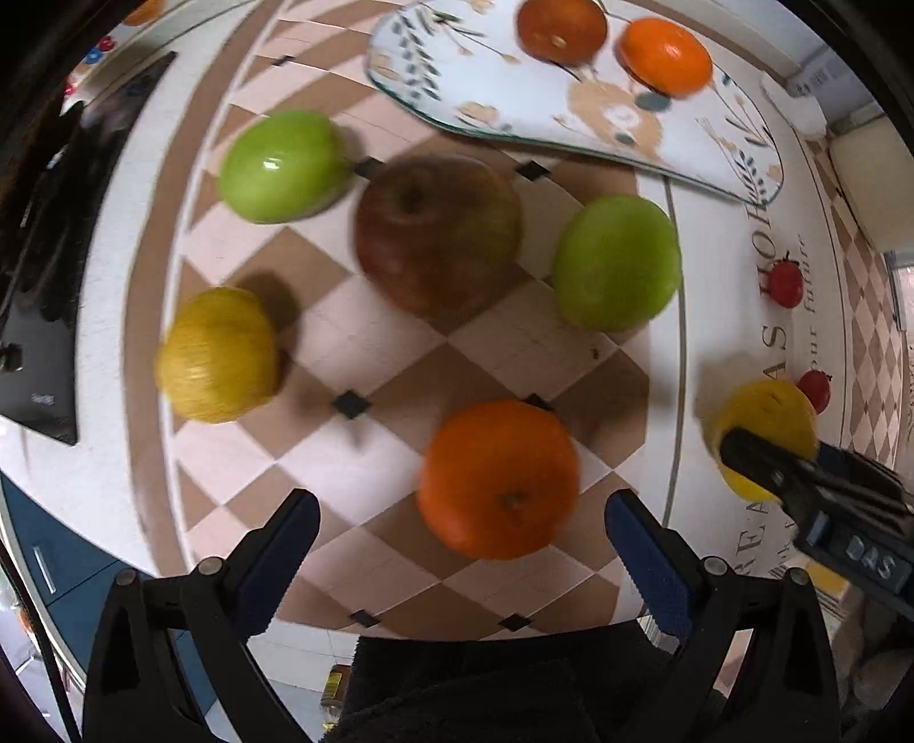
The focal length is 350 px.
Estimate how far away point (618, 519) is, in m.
0.097
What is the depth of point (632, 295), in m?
0.114
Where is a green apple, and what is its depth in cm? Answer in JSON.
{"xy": [617, 269], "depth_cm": 11.0}
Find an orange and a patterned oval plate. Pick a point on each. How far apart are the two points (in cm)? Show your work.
Orange: pixel (496, 494), depth ≈ 11.2 cm
Patterned oval plate: pixel (537, 102), depth ≈ 14.3 cm
Offset in the image plane ≈ 19.7 cm
Depth offset = 14.3 − 11.2 = 3.1 cm
Total distance = √(offset in the image plane² + depth offset²) = √(19.7² + 3.1²) = 19.9 cm
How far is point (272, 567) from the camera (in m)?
0.073
